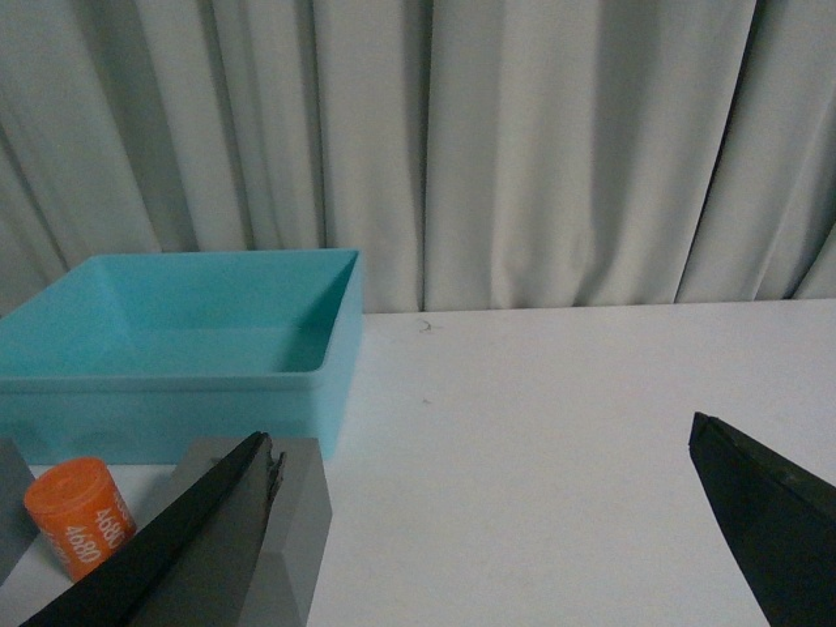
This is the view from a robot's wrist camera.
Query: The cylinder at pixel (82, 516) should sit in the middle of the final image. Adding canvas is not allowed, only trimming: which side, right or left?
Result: Right
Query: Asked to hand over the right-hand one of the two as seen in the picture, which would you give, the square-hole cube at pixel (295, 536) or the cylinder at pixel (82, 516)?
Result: The square-hole cube
